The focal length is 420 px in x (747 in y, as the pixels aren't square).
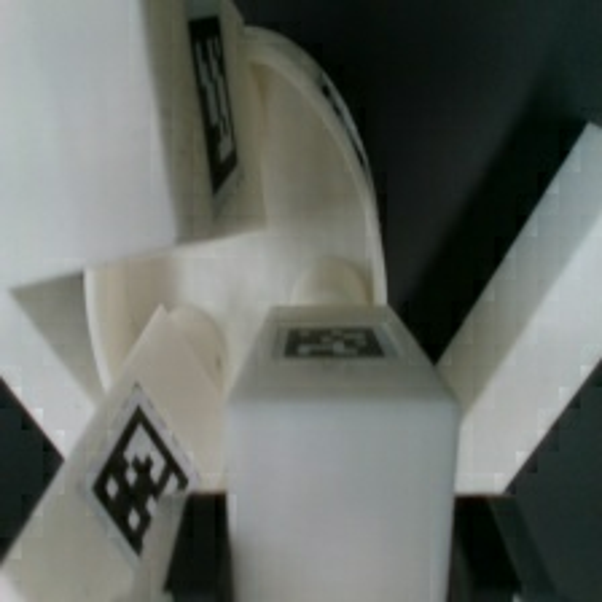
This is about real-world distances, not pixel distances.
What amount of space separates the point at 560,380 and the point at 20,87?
142 millimetres

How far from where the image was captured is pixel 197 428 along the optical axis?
137 mm

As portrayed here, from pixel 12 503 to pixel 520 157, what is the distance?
24.0cm

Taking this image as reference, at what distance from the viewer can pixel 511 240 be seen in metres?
0.15

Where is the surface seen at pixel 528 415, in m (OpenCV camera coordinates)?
(0.069, 0.021, 0.133)

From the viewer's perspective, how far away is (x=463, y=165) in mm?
150

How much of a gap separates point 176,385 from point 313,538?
3.14 inches

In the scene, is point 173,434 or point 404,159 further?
point 404,159

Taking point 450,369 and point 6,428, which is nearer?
point 450,369

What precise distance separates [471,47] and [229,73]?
0.08 m

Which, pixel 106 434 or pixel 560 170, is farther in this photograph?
pixel 560 170

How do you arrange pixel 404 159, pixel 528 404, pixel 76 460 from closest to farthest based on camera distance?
1. pixel 76 460
2. pixel 528 404
3. pixel 404 159

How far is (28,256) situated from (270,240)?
0.09m

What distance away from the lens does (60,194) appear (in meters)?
0.07

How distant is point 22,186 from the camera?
0.07 m

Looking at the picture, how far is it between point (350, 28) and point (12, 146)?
10.6cm

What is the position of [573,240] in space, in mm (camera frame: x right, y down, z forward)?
(78, -9, 125)

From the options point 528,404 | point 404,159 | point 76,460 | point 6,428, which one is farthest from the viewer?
point 6,428

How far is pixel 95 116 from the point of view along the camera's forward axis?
68 mm

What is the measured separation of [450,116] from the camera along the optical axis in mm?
148

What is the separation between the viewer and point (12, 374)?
0.503 ft

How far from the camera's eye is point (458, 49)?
0.14 metres

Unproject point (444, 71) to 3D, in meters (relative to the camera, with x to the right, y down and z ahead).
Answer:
(0.047, -0.043, 0.145)
